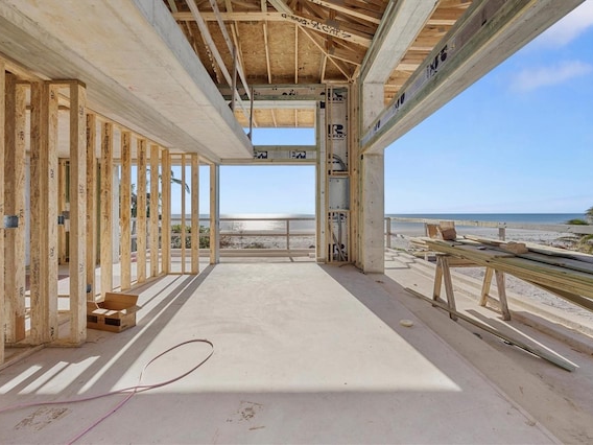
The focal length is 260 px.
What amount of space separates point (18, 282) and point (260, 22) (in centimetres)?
534

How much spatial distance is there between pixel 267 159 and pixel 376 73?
10.0 ft

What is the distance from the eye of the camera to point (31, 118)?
237 centimetres

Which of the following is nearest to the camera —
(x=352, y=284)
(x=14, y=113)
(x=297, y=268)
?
(x=14, y=113)

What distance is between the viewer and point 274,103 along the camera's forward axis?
640 cm

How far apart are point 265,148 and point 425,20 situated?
412 cm

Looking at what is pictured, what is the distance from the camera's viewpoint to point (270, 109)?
701 cm

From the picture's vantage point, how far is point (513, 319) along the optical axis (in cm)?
326

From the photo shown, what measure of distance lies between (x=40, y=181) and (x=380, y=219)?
4.89m

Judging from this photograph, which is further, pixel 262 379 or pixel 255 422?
pixel 262 379

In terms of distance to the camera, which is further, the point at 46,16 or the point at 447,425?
the point at 46,16

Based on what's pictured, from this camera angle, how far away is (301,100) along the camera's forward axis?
20.5ft

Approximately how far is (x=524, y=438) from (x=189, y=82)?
3.63 m

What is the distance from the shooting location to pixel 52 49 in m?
2.06

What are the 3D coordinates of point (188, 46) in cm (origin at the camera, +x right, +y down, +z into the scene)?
(-103, -169, 257)

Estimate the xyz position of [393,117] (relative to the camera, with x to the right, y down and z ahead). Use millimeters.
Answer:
(1308, -1416, 3504)

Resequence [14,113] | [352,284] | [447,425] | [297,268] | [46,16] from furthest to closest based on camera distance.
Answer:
[297,268], [352,284], [14,113], [46,16], [447,425]

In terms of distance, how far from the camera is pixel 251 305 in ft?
11.1

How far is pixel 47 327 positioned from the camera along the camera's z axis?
7.94 ft

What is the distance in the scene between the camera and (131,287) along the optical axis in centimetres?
433

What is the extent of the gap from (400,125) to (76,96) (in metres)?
3.49

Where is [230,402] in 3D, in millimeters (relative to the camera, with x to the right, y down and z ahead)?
(-407, 1115, 1645)

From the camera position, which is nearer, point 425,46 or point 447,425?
point 447,425
